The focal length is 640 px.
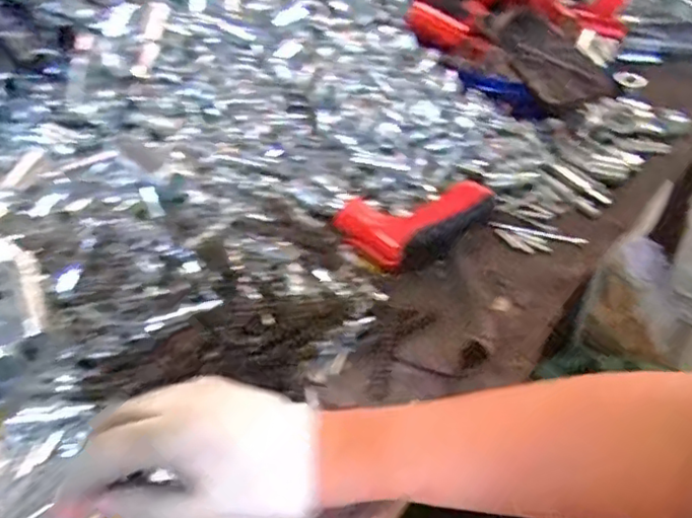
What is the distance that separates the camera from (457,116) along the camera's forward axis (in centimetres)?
63.3

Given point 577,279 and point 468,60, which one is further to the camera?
point 468,60

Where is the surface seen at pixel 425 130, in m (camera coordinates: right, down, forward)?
(0.080, -0.128, 0.640)

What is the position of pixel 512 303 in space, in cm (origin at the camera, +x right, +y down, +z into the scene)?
(13.7, 3.7, 51.8)

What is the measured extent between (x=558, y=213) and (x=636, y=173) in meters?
0.10

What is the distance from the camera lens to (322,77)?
2.156 feet

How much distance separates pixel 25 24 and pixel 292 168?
30.5cm

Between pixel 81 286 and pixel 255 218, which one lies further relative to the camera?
pixel 255 218

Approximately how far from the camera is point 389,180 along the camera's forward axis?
0.61 metres

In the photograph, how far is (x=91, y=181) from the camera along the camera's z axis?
22.46 inches

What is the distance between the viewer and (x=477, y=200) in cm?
54.9

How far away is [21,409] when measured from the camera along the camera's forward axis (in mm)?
448

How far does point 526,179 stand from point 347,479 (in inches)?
15.84

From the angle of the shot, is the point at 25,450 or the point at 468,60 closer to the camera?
the point at 25,450

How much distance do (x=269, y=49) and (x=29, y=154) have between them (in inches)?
10.59

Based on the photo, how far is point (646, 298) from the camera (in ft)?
4.15

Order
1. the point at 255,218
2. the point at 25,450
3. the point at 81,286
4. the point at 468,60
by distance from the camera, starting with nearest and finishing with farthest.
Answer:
1. the point at 25,450
2. the point at 81,286
3. the point at 255,218
4. the point at 468,60

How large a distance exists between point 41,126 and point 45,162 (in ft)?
0.15

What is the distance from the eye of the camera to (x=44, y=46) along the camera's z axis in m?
0.65

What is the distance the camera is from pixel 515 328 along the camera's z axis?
1.624ft

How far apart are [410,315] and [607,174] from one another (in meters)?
0.28

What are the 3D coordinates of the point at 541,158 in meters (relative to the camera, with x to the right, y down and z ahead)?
(0.198, -0.102, 0.642)

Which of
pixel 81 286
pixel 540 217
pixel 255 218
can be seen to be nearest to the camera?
pixel 81 286
